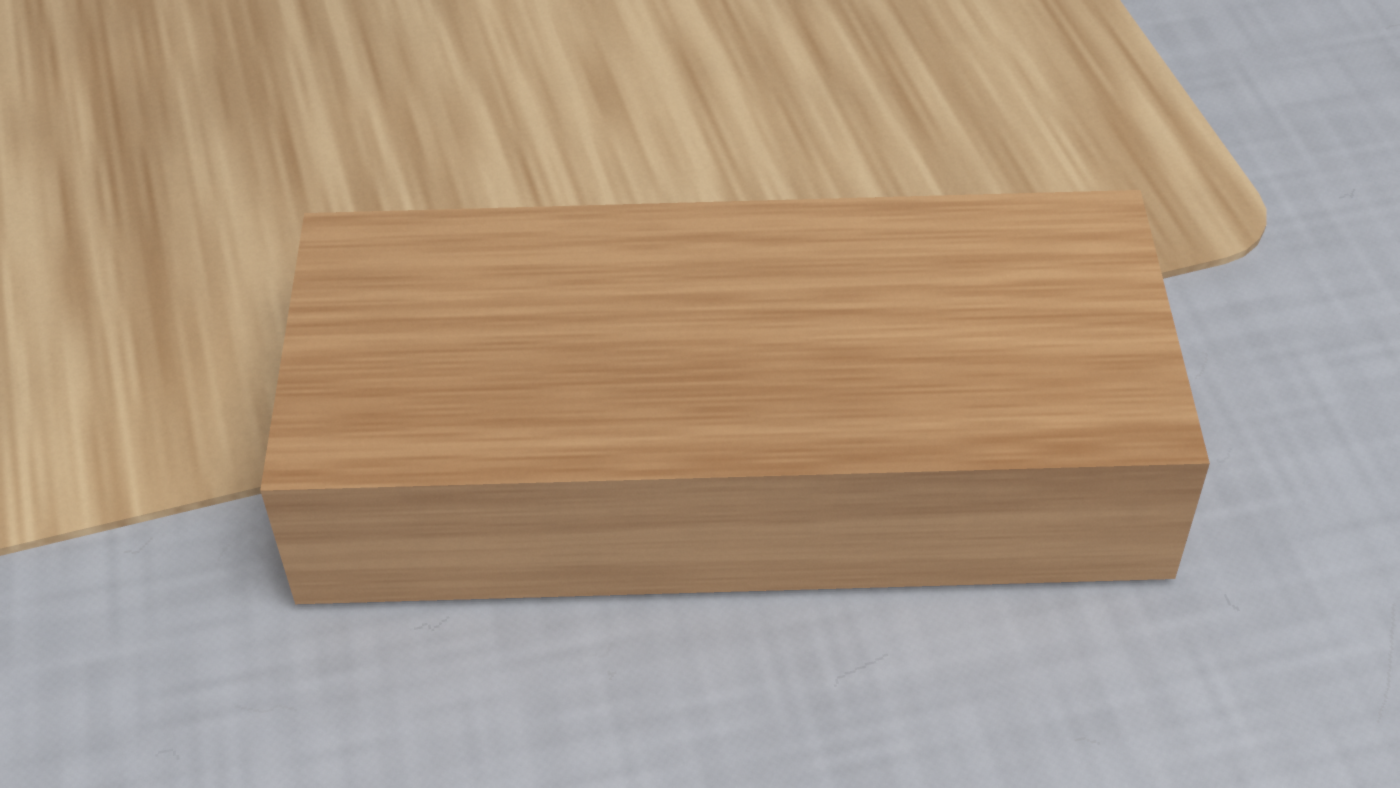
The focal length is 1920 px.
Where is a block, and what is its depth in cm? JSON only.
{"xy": [730, 399], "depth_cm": 24.2}
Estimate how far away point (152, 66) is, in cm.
32.4
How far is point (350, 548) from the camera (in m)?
0.243
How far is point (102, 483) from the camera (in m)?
0.266
